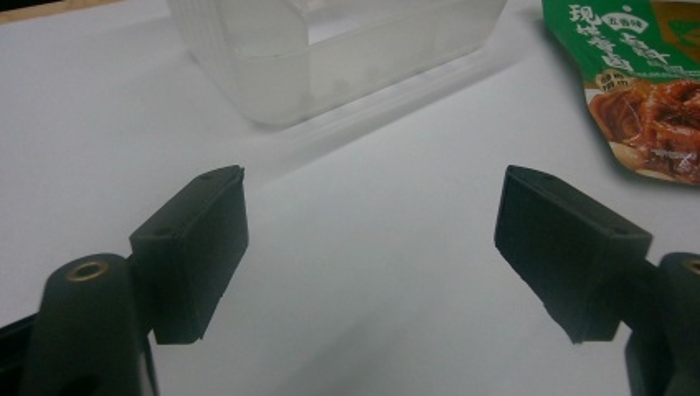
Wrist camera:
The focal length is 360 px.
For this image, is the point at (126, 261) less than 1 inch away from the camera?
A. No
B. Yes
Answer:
A. No
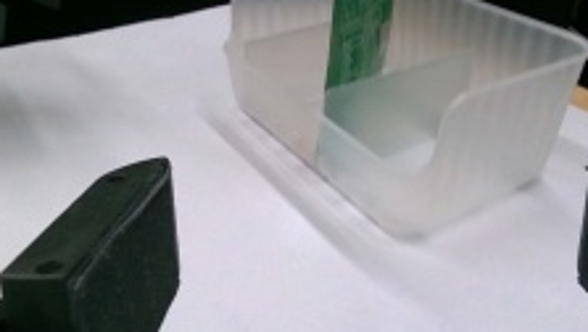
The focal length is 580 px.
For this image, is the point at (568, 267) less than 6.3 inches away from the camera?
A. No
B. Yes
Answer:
A. No
